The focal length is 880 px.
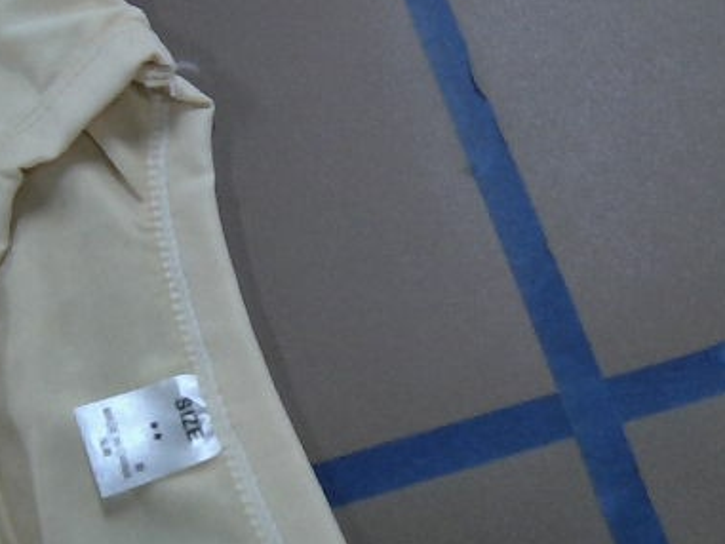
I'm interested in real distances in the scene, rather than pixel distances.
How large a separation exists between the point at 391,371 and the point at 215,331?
4.0 cm

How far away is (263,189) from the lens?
20.8 centimetres

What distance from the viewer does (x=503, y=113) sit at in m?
0.210

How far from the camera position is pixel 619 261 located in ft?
0.633

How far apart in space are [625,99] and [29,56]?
14.8 centimetres

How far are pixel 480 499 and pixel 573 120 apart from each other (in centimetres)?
9.0

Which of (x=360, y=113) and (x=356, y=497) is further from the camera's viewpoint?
(x=360, y=113)

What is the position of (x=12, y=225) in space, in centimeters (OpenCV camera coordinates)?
(-8.4, -1.1, 21.1)

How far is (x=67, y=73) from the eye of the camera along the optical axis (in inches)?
8.67

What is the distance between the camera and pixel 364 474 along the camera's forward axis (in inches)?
7.10

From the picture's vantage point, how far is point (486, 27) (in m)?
0.219

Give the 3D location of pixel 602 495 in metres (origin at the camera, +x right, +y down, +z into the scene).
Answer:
(0.048, 0.045, 0.174)

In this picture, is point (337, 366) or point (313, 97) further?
point (313, 97)

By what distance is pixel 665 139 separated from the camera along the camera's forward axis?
0.203 meters

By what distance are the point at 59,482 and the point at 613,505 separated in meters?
0.115

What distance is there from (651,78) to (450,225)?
0.060 m

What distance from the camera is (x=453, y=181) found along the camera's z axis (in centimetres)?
20.4

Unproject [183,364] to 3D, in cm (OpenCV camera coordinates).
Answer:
(-3.9, 2.0, 19.3)

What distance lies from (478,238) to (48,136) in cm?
10.6

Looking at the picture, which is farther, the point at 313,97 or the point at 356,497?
the point at 313,97

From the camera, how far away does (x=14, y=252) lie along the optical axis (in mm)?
208
